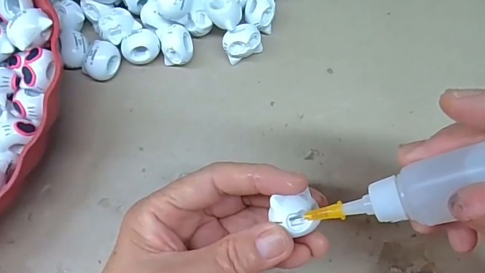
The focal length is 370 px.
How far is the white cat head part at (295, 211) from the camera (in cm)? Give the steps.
Edges: (268, 220), (320, 220)
Real size ≈ 2.4 cm
Apparent size = 320 − 268 = 52 px
Distance from the camera = focal length × real size / apparent size = 370 × 2.4 / 52 = 17.1 cm
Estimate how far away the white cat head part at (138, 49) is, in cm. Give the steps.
Edges: (120, 47), (160, 47)
Real size ≈ 2.7 cm
Apparent size = 160 − 120 = 40 px
Distance from the camera = focal length × real size / apparent size = 370 × 2.7 / 40 = 25.0 cm
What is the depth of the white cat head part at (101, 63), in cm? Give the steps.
Edges: (110, 42), (95, 80)
Real size ≈ 2.7 cm
Apparent size = √((110 − 95)² + (80 − 42)²) = 41 px
Distance from the camera = focal length × real size / apparent size = 370 × 2.7 / 41 = 24.4 cm
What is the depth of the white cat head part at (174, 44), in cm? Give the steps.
Edges: (171, 24), (182, 65)
Real size ≈ 2.8 cm
Apparent size = √((182 − 171)² + (65 − 24)²) = 42 px
Distance from the camera = focal length × real size / apparent size = 370 × 2.8 / 42 = 24.7 cm
